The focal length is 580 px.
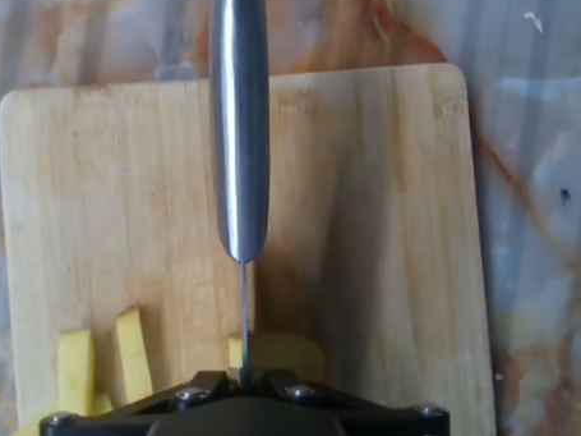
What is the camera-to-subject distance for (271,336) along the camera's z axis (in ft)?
0.916

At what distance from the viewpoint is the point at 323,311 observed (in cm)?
29.1

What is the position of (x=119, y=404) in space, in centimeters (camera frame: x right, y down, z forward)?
(-8.2, 8.9, 27.4)

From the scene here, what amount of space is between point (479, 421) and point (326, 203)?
0.135 m

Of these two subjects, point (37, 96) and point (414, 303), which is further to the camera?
point (414, 303)

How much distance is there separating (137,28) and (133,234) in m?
0.109

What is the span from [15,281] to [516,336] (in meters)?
0.261

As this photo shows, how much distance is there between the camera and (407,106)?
0.299 metres

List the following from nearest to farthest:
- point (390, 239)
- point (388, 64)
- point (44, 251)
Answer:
point (44, 251) → point (390, 239) → point (388, 64)

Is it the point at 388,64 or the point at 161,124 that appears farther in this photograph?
the point at 388,64

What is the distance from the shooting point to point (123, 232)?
27.7cm

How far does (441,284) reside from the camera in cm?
29.9

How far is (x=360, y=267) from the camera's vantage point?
0.964 ft

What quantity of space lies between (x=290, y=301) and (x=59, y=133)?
14.0 cm

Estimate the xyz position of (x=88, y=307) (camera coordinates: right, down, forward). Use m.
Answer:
(-0.097, 0.043, 0.274)

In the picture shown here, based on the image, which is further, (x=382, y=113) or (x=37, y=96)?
(x=382, y=113)

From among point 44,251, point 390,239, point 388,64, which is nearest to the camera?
point 44,251

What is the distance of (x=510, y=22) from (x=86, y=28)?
0.229 meters

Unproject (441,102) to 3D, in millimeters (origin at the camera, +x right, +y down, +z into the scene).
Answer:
(77, -59, 301)

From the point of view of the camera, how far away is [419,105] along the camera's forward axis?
300 mm

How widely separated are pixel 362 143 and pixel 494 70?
9.1 centimetres

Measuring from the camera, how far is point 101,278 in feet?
0.903

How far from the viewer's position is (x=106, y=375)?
27.4cm
